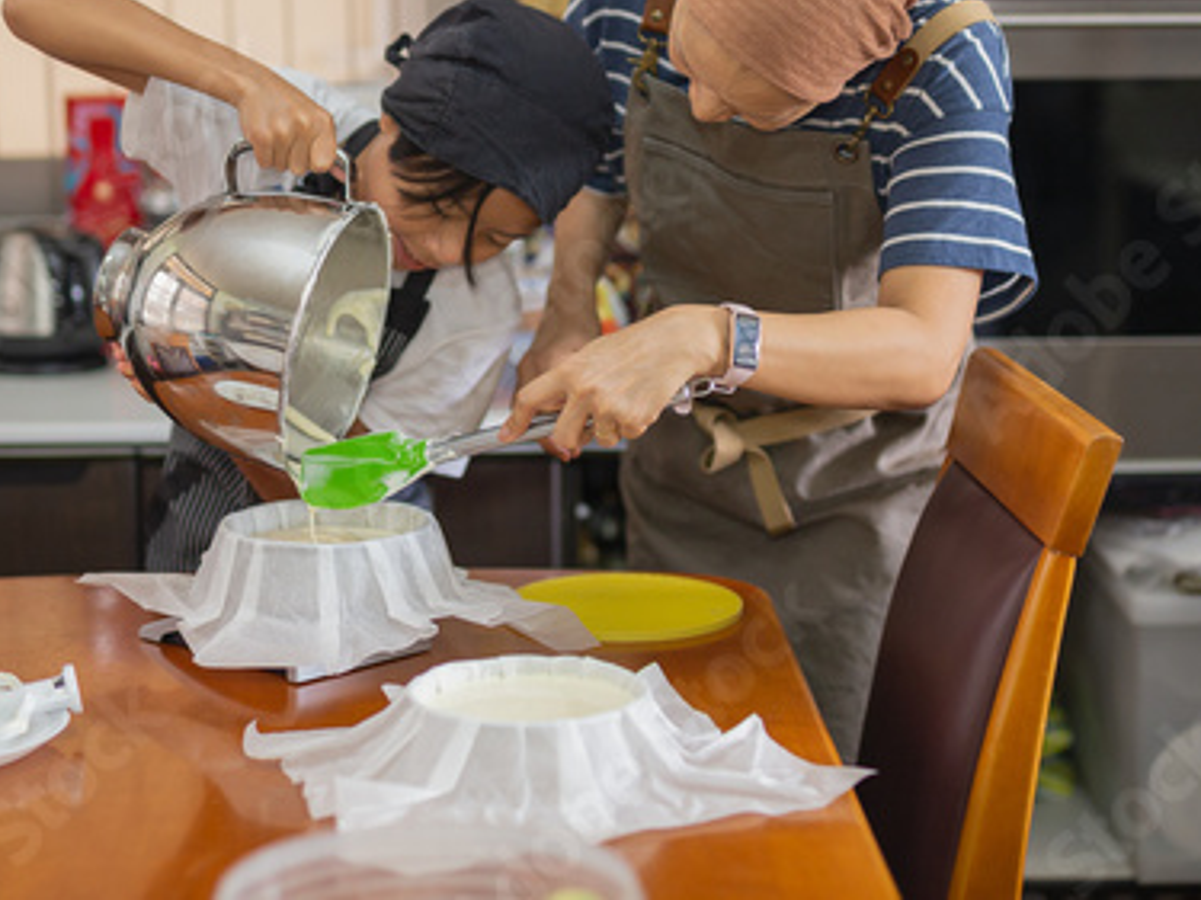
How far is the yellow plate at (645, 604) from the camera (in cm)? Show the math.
Edges: (522, 597), (741, 597)
True size ≈ 18.0 cm
Size in pixels = 741 - 522 = 219 px
Focal length ≈ 1630 px
Depth = focal length × true size / size in pixels = 1630 × 18.0 / 219 = 134.0 cm
